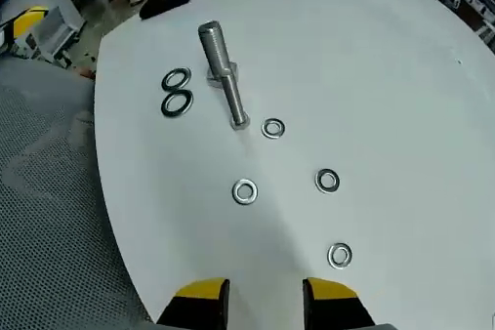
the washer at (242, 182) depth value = 6.3 in.
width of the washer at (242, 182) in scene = 0.7 in.
